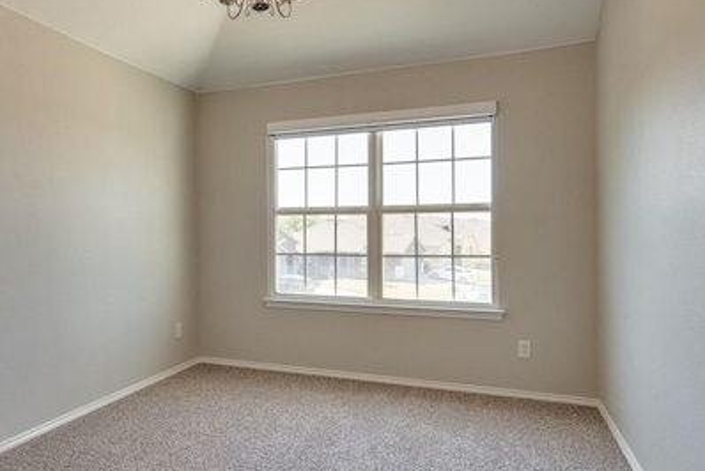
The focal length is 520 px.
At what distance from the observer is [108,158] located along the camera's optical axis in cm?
340

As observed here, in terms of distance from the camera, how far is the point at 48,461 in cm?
249

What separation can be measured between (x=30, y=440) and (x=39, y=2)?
8.25 feet

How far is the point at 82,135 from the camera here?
3.15 m

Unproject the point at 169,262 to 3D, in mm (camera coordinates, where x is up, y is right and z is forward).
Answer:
(-228, -1532, 4095)

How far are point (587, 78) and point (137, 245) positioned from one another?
3.37 meters

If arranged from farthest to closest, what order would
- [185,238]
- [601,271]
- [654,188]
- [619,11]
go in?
1. [185,238]
2. [601,271]
3. [619,11]
4. [654,188]

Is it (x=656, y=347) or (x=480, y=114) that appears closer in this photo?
(x=656, y=347)

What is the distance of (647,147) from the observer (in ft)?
8.30

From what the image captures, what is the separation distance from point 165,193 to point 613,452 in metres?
3.42

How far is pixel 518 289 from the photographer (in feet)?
12.8

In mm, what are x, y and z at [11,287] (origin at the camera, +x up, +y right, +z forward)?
(-298, -1931, 2652)

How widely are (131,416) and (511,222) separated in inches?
115

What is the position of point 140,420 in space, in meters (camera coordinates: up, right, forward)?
(-1.17, -1.35, 3.11)

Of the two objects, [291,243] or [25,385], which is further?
[291,243]

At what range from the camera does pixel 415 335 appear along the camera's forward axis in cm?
406

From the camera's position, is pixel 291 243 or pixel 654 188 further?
pixel 291 243

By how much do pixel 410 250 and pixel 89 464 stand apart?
264 cm

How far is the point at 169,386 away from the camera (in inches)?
149

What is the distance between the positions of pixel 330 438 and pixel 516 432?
1.09 meters

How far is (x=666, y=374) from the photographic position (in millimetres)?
2326

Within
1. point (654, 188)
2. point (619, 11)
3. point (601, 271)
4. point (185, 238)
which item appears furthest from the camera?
point (185, 238)

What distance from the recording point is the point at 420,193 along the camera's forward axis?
13.5ft
